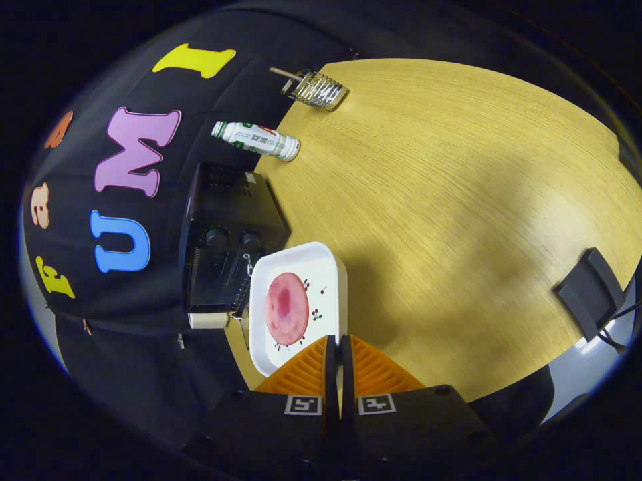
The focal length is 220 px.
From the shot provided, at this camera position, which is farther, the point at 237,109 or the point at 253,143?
the point at 237,109

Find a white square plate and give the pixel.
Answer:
[329,267]

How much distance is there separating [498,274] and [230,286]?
492 millimetres

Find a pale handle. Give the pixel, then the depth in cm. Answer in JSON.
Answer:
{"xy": [207, 321], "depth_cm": 67.1}

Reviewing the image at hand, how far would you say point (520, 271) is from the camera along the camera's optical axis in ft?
0.43

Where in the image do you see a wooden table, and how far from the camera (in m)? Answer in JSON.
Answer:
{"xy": [456, 200], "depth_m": 0.190}

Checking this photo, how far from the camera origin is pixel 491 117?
14.7 cm

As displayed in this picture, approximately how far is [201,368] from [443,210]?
129.2 cm

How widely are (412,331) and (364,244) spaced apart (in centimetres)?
14.0

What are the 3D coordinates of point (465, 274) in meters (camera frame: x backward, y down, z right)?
(-0.176, 0.037, 0.139)

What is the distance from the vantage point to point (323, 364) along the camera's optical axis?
102 millimetres

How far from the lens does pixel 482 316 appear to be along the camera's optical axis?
0.15 meters

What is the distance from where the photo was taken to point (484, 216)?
16.6 cm

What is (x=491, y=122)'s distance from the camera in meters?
0.15

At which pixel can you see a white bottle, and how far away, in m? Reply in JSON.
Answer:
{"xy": [255, 140], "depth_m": 0.389}

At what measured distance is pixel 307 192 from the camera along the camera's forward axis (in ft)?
1.30

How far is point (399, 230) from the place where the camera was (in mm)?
242

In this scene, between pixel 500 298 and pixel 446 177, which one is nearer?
pixel 500 298

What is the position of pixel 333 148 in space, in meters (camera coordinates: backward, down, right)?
(-0.352, -0.184, 0.018)

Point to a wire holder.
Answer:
(315, 89)

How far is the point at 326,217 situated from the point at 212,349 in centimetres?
111.9

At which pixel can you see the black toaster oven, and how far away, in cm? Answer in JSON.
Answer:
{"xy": [229, 207], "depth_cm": 35.2}

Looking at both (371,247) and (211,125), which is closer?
(371,247)
